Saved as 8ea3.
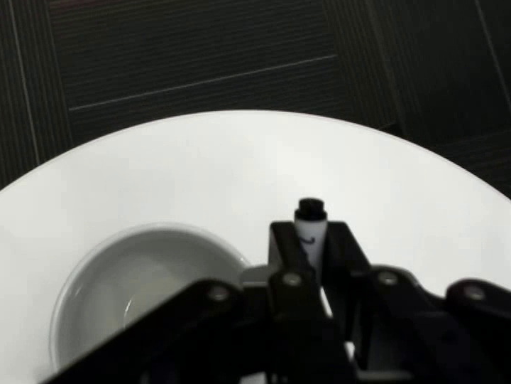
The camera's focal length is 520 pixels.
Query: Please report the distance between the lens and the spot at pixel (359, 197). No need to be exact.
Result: 39cm
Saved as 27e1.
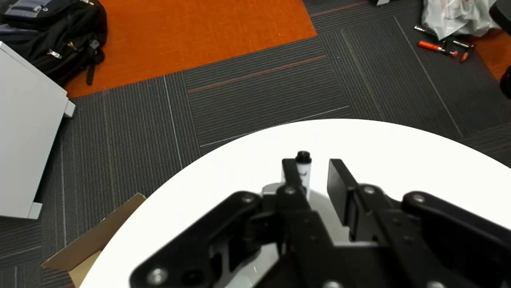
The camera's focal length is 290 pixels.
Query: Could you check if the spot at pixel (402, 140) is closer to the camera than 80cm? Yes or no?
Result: yes
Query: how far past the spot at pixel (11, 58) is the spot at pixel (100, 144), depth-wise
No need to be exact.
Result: 22cm
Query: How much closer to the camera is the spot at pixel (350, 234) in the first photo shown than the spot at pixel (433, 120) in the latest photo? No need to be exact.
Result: 92cm
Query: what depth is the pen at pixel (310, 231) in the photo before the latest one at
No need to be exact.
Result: 16cm
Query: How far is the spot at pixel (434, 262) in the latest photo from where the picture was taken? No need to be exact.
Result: 8cm
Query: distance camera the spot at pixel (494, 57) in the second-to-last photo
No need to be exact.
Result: 119cm
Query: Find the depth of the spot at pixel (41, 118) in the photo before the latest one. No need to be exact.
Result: 104cm
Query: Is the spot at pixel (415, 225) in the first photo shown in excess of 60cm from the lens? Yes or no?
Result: no
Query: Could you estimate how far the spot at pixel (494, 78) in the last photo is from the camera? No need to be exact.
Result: 113cm
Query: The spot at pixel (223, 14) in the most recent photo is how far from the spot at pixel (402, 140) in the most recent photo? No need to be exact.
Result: 114cm
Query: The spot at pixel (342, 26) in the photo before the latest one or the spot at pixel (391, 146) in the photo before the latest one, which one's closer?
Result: the spot at pixel (391, 146) in the photo before the latest one
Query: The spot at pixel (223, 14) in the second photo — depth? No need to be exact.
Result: 128cm
